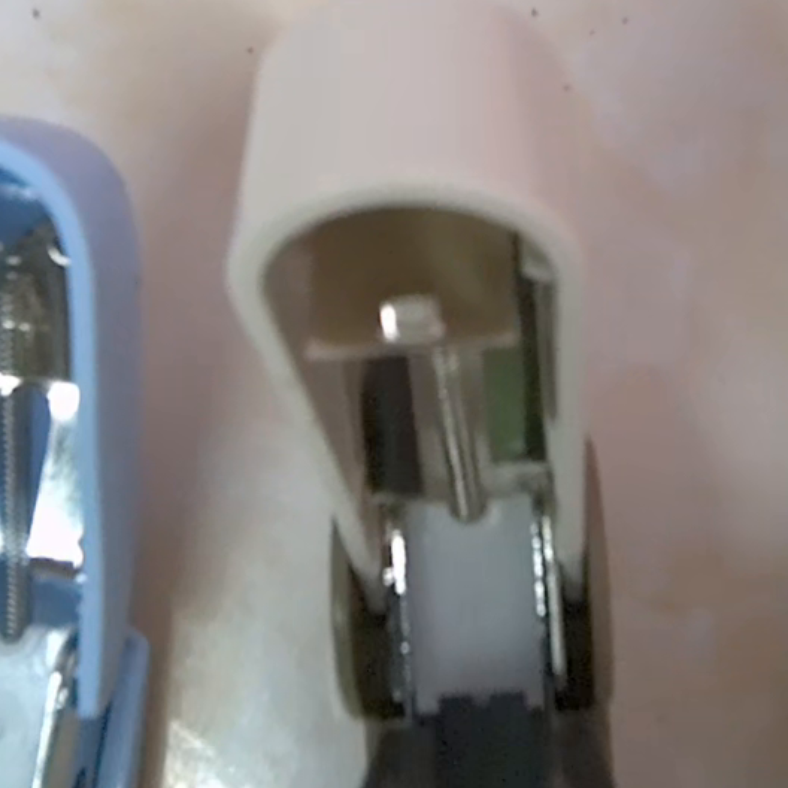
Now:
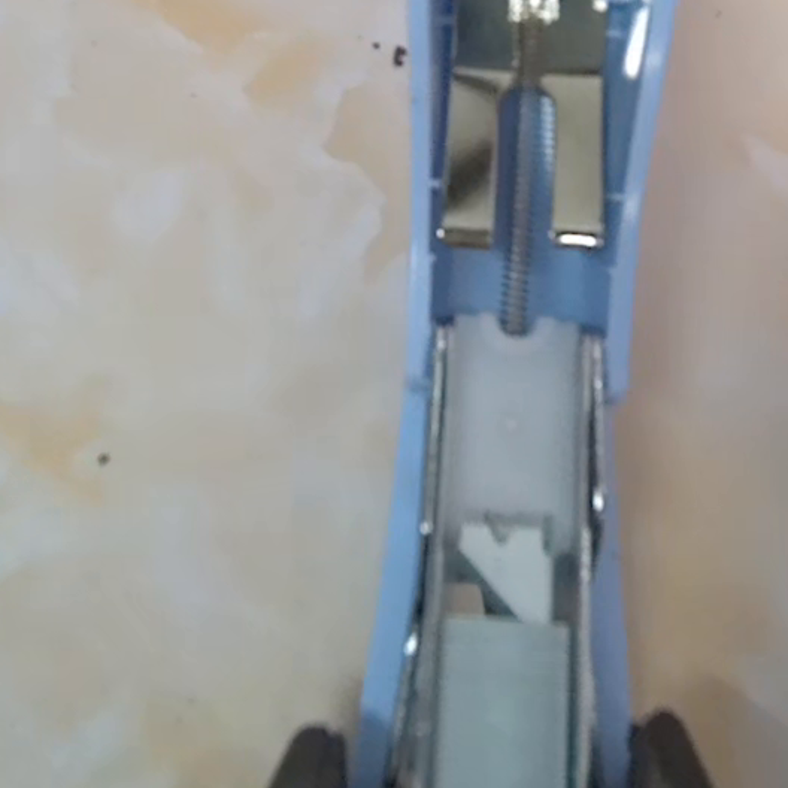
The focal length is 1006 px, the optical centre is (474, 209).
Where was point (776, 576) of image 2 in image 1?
[238, 660]
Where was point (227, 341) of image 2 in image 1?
out of view
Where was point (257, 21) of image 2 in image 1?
out of view
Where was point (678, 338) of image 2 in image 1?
[169, 430]
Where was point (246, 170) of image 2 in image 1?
out of view
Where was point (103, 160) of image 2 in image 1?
out of view
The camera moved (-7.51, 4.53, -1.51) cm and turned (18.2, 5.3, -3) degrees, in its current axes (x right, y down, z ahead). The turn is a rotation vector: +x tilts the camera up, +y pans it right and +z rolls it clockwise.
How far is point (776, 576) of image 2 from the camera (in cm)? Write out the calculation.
Same point in image 1: (238, 660)
Lens distortion: small, but non-square pixels can throw off triangulation
Estimated depth ~ 11.0 cm
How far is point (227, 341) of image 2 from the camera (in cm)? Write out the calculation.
Same point in image 1: out of view, so can't triangulate
Estimated depth ~ 11.8 cm
